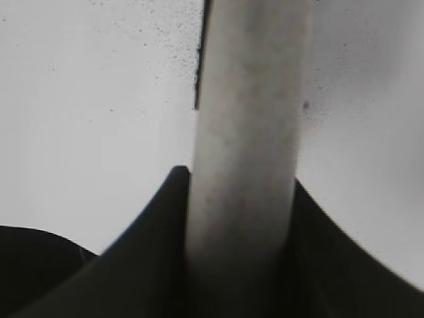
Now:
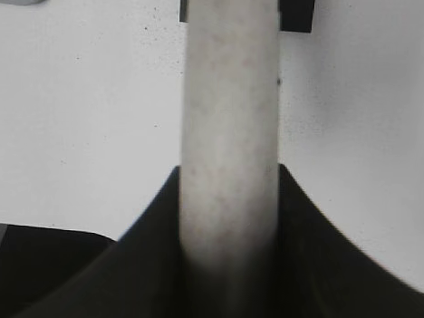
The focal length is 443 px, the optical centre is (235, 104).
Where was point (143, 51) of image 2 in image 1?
[93, 14]
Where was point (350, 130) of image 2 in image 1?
[354, 121]
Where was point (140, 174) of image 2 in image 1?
[94, 165]
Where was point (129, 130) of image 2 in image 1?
[77, 114]
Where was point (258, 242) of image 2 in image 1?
moved
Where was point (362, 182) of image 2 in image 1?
[363, 180]
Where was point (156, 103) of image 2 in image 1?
[112, 82]
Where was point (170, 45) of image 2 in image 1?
[130, 8]
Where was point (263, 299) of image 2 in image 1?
on the gripper
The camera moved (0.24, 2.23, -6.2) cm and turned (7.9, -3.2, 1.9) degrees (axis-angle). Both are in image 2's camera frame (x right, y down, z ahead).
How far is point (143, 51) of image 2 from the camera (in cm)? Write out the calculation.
Match in image 1: (93, 14)
Lens distortion: small
Without the rotation = (93, 14) rotated by (-7.9, 3.2, -1.9) degrees = (120, 81)
Disparity in y = 81 - 51 = 30 px
Pixels from centre = 81 - 104 = -23 px
Depth = (focal length * move down - pixels from centre * move ahead) / disparity = (443 * 2.23 - (-23) * (-6.2)) / 30 = (987.89 - 142.6) / 30 = 845.29 / 30 = 28.2 cm
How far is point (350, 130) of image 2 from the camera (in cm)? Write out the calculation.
Match in image 1: (354, 121)
Lens distortion: small
Without the rotation = (354, 121) rotated by (-7.9, 3.2, -1.9) degrees = (384, 179)
Disparity in y = 179 - 130 = 49 px
Pixels from centre = 179 - 104 = 75 px
Depth = (focal length * move down - pixels from centre * move ahead) / disparity = (443 * 2.23 - 75 * (-6.2)) / 49 = (987.89 - (-465)) / 49 = 1452.89 / 49 = 29.7 cm
